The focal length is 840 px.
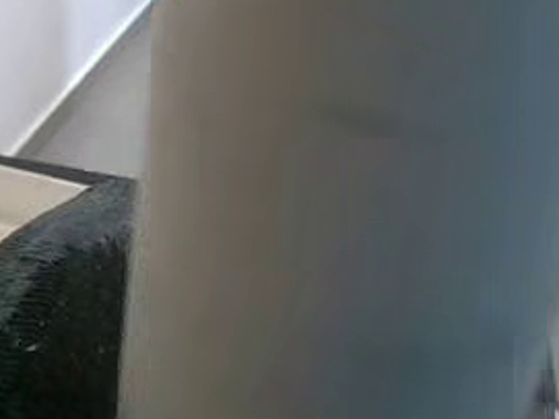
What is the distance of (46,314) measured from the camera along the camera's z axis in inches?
2.76

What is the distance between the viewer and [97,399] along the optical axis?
0.072 m

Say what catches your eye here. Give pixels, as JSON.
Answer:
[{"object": "leg", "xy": [413, 65]}]

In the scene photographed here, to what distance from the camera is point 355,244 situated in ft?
0.173

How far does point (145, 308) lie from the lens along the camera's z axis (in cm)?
6.0

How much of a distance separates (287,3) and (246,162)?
0.034 ft

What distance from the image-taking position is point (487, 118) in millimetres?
50

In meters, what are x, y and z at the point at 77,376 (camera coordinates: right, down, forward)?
(-0.016, 0.013, 0.070)

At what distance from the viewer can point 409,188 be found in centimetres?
5.1

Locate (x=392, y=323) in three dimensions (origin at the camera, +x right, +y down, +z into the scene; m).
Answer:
(0.007, 0.007, 0.055)

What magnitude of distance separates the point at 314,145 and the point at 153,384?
22mm

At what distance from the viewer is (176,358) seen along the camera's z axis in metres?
0.059

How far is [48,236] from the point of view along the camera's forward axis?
78 millimetres
